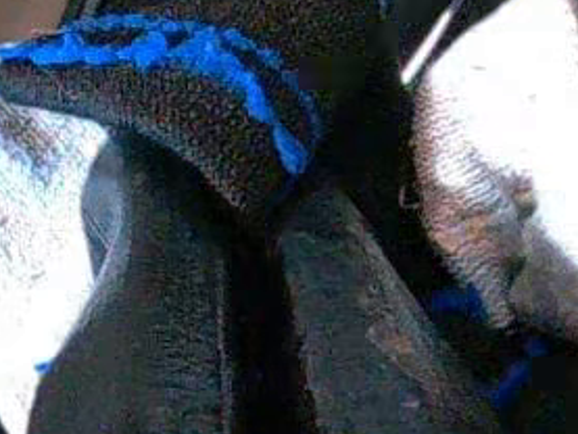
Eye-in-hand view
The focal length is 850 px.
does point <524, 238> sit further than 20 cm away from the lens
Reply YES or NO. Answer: NO
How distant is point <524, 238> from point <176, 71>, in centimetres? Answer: 5.1
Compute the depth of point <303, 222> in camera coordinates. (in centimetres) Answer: 7.7
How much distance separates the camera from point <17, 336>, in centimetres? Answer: 11.0
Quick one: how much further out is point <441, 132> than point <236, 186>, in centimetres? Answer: 3.4
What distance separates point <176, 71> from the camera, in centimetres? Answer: 8.2
